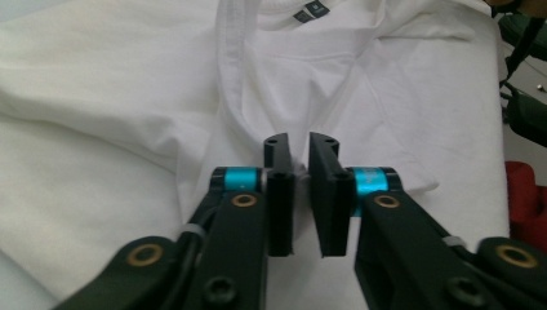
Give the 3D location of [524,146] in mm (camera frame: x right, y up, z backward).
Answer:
(1163, 40, -1288)

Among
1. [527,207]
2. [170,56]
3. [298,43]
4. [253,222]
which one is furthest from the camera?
[527,207]

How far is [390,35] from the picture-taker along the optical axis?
0.270 meters

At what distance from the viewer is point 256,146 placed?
5.06 inches

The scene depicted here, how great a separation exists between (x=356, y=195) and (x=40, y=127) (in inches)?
5.88

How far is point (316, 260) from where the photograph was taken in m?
0.120

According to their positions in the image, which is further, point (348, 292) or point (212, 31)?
point (212, 31)

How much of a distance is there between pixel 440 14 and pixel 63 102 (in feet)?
1.211

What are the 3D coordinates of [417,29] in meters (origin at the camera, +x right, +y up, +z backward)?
(0.147, 0.129, -0.285)

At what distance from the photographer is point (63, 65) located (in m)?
0.164

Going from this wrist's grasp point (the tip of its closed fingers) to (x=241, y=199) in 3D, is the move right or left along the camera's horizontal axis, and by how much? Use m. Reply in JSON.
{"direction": "left", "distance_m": 0.018}

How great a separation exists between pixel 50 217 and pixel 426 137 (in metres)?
0.209

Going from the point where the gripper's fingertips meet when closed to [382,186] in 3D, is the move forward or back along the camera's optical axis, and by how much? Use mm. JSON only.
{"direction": "back", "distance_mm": 30}

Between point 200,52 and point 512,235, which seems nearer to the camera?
point 200,52

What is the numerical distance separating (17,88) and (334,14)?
236 millimetres

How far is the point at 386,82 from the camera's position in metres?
0.218

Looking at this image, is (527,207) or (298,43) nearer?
(298,43)

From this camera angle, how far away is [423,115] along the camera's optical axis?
0.659 feet

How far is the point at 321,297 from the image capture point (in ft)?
0.364

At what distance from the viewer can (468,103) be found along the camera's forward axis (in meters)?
0.223

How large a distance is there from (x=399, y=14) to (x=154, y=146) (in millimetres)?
268

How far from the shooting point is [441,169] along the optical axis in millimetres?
170

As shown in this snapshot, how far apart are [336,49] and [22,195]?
20.8 centimetres

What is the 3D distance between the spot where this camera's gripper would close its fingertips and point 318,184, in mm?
22

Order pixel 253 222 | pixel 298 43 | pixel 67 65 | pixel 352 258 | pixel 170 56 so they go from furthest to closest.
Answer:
pixel 298 43 → pixel 170 56 → pixel 67 65 → pixel 352 258 → pixel 253 222

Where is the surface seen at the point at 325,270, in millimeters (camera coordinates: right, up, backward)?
(22, -49, -118)

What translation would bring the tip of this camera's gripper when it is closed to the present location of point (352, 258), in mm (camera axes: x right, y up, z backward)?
(23, -35, 0)
